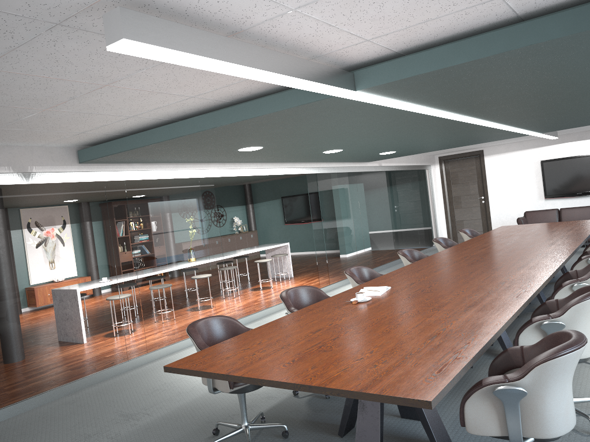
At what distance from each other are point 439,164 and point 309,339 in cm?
1016

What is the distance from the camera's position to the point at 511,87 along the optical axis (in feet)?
11.4

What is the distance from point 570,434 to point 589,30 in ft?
6.81

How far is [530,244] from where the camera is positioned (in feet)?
17.5

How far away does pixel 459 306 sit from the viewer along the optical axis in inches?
119

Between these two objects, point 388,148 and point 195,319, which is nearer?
point 195,319

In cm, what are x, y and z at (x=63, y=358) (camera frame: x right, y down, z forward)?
(-204, 122, 452)

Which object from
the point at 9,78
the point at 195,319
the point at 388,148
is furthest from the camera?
the point at 388,148

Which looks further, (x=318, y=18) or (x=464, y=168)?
(x=464, y=168)

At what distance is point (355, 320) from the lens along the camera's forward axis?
9.79 feet

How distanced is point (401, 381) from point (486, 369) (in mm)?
2295

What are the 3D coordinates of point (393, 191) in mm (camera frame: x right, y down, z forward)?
(1999, -589, 10339)

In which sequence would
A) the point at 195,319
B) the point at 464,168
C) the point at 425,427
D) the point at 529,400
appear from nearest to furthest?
1. the point at 529,400
2. the point at 425,427
3. the point at 195,319
4. the point at 464,168

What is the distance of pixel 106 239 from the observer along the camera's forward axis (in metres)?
4.96

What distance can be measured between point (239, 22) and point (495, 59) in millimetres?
1354

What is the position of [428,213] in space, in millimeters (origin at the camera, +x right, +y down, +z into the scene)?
(3068, -179, 11753)

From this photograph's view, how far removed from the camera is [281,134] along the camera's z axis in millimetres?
4362

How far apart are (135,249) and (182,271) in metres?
0.66

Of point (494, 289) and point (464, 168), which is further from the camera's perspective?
point (464, 168)

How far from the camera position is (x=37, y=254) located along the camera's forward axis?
173 inches

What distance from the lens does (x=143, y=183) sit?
17.6 feet

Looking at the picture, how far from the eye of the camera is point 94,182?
490 centimetres

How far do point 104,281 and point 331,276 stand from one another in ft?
13.4
